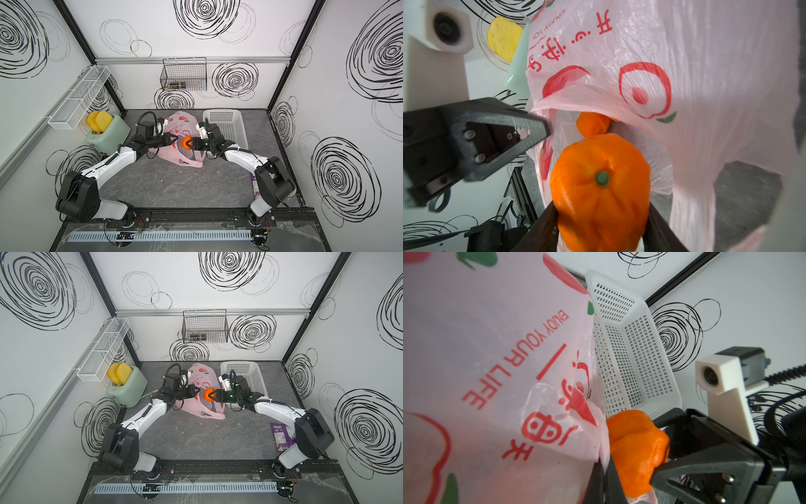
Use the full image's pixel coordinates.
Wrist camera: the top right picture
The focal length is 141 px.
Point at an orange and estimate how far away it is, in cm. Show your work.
Location: (600, 189)
Edge pixels: (551, 192), (649, 192)
Span in pixels = 649 - 551 = 98 px
Physical span ~ 5.1 cm
Distance from the camera = focal length * physical span / span in pixels = 141 * 5.1 / 98 = 7.3 cm
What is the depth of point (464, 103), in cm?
12.0
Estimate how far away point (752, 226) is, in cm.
14.9
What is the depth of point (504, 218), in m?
0.55
